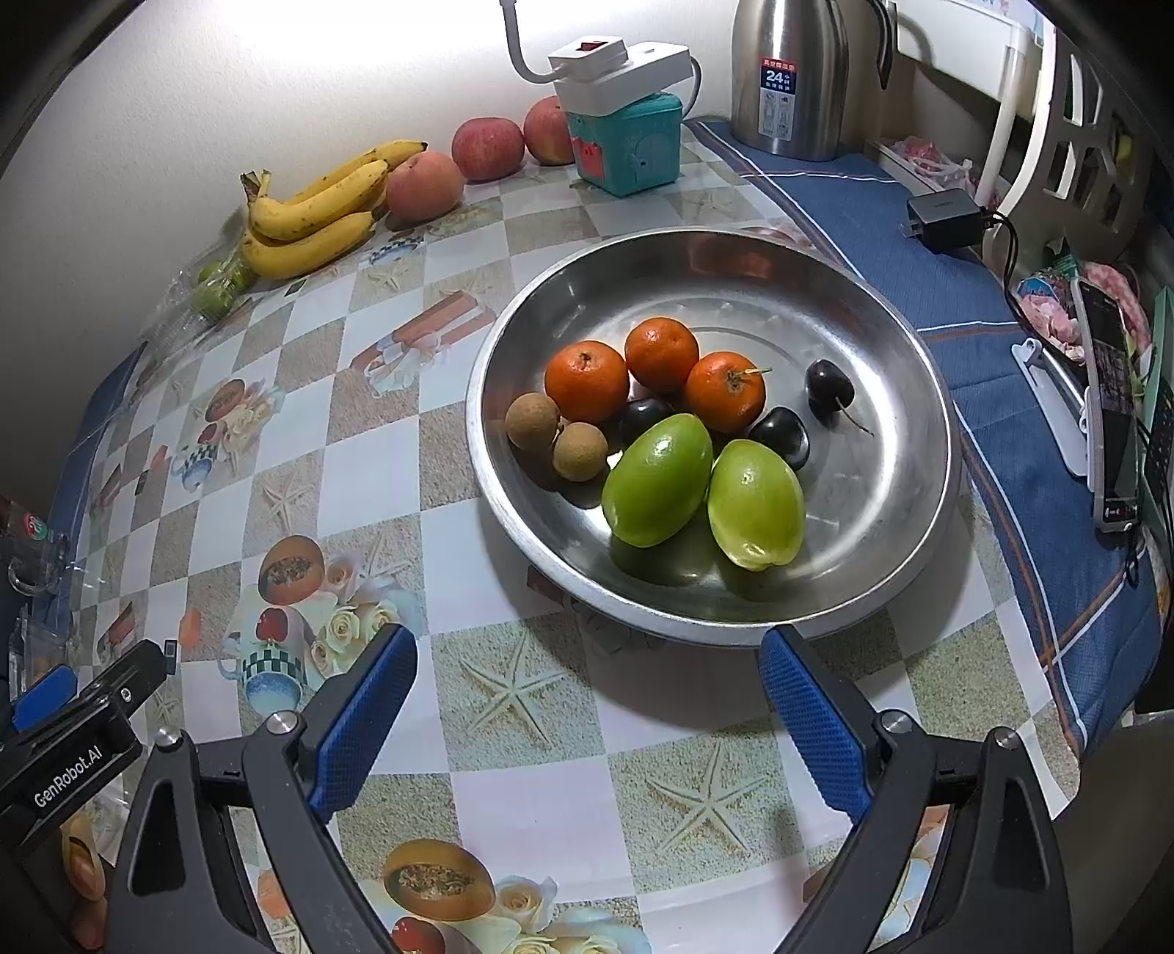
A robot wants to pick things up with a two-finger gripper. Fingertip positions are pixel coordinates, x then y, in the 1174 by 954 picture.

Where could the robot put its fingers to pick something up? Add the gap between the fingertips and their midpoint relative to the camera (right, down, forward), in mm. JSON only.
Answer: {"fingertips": [[775, 360], [873, 438]], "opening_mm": 66, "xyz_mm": [120, -54, 199]}

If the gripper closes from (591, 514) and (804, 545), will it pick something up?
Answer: Yes

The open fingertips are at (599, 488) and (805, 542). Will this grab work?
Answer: Yes

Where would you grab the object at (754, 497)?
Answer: [[601, 478], [806, 525]]

